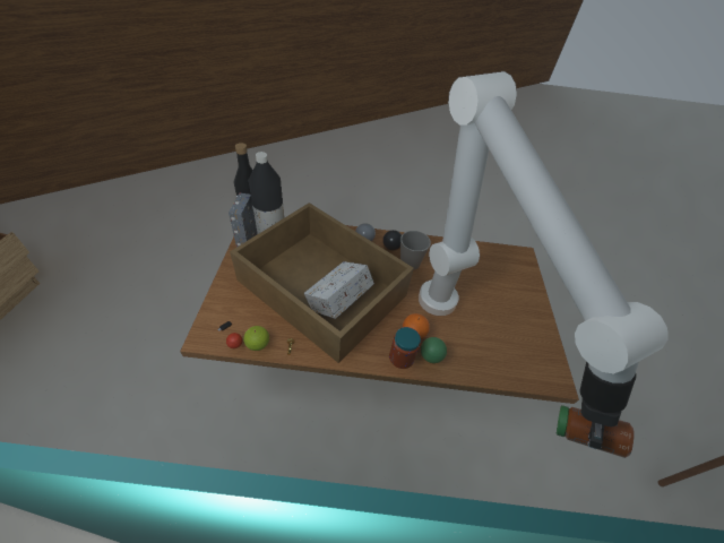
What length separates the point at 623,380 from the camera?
0.604m

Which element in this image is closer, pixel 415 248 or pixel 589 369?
pixel 589 369

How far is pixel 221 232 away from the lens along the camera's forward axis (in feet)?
8.375

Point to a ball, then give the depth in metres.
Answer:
[433,350], 0.938 metres

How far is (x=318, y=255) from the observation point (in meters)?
1.203

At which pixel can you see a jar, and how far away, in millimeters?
(582,429), 705 millimeters

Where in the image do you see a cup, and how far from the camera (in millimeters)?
[414, 243], 1200 millimeters

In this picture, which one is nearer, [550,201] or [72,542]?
[550,201]

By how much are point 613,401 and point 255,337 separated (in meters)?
0.743

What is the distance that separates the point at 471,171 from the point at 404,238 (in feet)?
1.306

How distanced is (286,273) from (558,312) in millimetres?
1863

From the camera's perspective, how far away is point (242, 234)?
3.638ft

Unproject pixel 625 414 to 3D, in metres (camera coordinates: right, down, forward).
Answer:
(1.325, 0.721, 1.914)

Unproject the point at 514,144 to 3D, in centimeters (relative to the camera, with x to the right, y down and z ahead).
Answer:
(27.0, -22.5, 67.3)

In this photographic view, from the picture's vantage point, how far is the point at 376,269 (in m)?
1.132

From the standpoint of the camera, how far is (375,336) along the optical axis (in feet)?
3.355

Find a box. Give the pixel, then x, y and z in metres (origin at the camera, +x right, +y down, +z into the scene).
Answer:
[242,218], at (-0.335, -0.148, 1.066)

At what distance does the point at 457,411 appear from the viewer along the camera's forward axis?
1.858m

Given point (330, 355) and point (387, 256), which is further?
point (387, 256)

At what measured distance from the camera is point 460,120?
2.443 ft

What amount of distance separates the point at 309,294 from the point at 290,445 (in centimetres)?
100.3
